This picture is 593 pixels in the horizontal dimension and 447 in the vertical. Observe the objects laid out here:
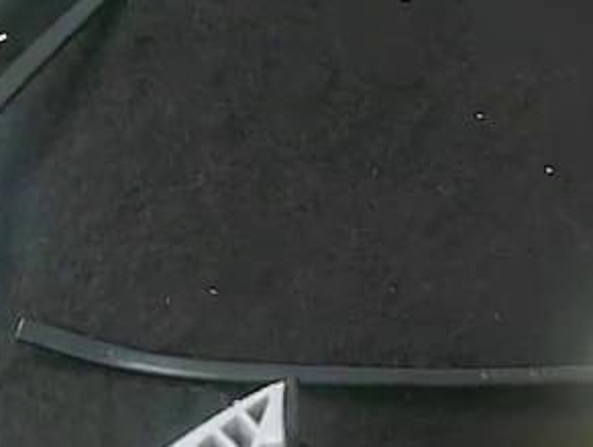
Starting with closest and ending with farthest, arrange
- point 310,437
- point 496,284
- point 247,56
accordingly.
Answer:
point 310,437 < point 496,284 < point 247,56

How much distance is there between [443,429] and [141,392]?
2.62 inches

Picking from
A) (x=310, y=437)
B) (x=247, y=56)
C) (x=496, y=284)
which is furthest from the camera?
(x=247, y=56)

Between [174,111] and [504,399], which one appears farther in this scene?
[174,111]

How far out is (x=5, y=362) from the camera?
0.665 feet

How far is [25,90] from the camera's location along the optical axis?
0.234 m

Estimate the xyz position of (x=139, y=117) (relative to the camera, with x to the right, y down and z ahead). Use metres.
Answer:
(-0.038, -0.026, 0.234)

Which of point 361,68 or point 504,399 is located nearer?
point 504,399

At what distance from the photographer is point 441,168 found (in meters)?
0.235

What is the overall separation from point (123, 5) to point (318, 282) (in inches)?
3.60

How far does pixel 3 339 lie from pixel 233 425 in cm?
10.7

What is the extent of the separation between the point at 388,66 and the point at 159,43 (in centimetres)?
5.9

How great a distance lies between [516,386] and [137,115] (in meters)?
0.113

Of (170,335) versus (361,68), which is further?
(361,68)

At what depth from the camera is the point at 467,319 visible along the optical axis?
0.216 meters

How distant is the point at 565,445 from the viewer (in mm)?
204

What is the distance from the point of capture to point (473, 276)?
22.1 centimetres

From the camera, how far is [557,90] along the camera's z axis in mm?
250

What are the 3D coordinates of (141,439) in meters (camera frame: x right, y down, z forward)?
(-0.032, 0.045, 0.197)

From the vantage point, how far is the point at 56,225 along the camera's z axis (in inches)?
8.59

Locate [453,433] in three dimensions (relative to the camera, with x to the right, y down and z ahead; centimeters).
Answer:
(3.5, 4.7, 20.3)

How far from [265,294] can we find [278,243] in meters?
0.014

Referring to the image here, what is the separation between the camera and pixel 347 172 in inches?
9.13
